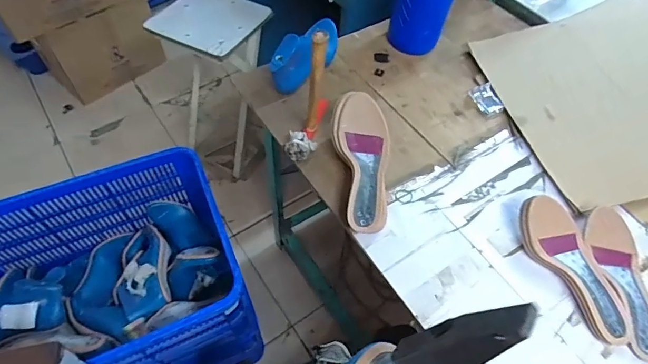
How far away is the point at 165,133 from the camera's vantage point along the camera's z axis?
1856 millimetres

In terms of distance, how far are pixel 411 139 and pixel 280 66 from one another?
0.304 m

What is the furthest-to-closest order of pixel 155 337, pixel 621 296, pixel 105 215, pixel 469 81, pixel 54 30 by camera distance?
1. pixel 54 30
2. pixel 105 215
3. pixel 469 81
4. pixel 155 337
5. pixel 621 296

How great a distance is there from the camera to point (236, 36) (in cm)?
129.8

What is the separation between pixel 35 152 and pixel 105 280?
3.380 ft

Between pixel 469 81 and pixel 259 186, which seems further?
pixel 259 186

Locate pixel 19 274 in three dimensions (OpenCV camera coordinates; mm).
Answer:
(-764, 232, 1015)

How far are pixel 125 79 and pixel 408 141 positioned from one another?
5.659ft

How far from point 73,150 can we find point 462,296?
5.836 ft

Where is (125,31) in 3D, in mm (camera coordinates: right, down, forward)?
(-912, -690, 1854)

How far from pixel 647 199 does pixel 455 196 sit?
39.4 cm

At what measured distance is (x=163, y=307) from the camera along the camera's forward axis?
0.911 metres

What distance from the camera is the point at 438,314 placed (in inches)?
24.06

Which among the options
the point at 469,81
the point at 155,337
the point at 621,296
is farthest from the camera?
the point at 469,81

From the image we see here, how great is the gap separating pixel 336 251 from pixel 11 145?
1471mm

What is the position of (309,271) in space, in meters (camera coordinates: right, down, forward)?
(-0.049, 0.304, 1.370)

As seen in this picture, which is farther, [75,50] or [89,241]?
[75,50]

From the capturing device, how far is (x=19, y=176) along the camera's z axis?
1692 millimetres

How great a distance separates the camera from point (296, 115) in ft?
2.740

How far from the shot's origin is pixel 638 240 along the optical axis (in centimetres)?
71.1

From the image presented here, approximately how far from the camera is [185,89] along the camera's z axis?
200.3 centimetres

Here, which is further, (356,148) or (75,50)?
(75,50)

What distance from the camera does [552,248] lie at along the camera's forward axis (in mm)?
660
